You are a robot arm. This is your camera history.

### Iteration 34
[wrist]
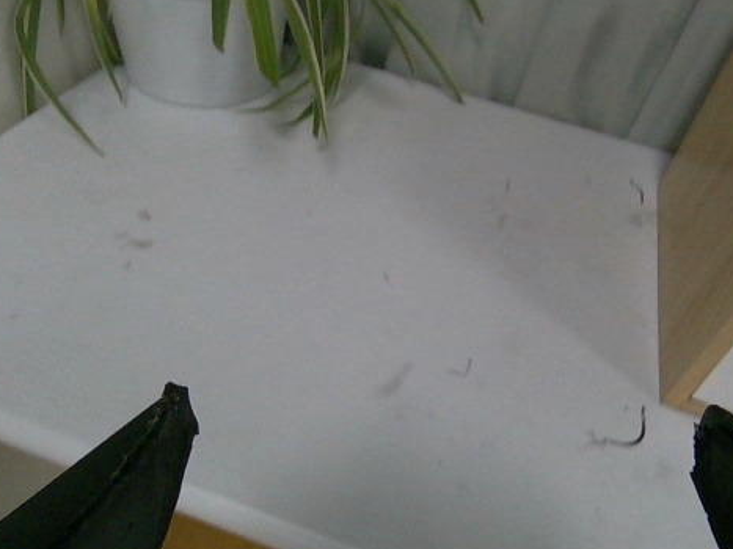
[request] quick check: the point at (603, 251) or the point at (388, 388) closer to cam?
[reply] The point at (388, 388), I think.

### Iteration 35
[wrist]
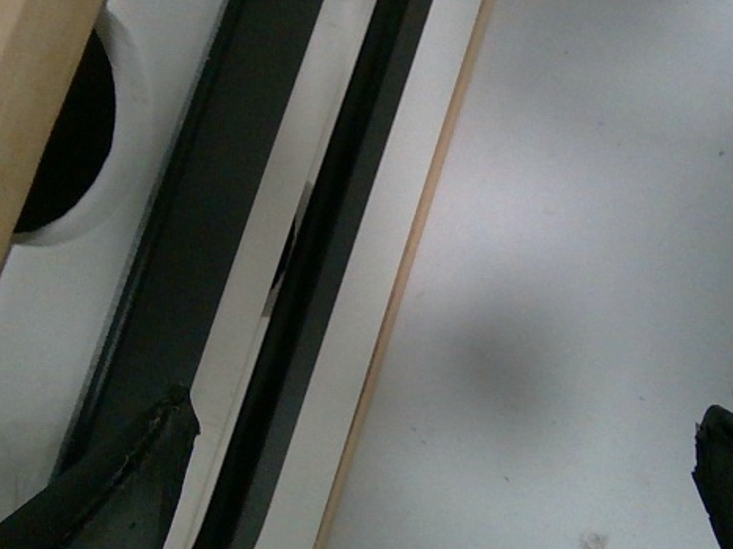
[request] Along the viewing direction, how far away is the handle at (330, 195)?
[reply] I'd say 12.3 cm.
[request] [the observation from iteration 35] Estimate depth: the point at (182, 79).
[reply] I'd estimate 12.5 cm.
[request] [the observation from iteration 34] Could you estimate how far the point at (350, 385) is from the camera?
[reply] Maybe 37.8 cm.
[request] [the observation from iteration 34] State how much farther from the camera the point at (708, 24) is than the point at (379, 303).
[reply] Depth difference is 9.4 cm.
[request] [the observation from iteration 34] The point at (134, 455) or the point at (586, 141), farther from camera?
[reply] I'd go with the point at (586, 141).
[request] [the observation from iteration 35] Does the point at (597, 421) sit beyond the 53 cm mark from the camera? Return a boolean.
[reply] False
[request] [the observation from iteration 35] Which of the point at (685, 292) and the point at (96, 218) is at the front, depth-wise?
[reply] the point at (96, 218)
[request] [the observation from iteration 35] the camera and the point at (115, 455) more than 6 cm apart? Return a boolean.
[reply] True
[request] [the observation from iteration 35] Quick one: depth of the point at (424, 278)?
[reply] Roughly 28.8 cm from the viewpoint.
